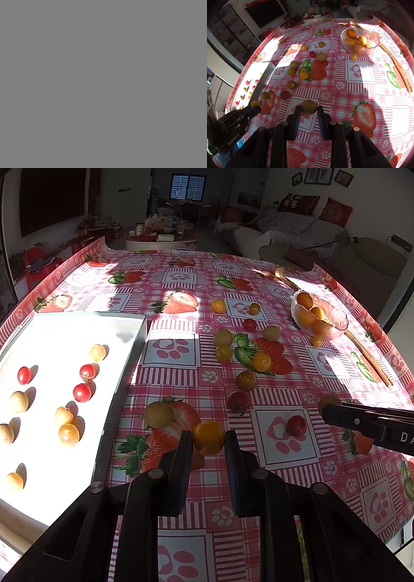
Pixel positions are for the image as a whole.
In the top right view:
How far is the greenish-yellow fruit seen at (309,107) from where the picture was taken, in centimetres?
Depth: 11.5 centimetres.
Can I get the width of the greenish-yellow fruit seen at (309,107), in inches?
It measures about 1.0 inches.
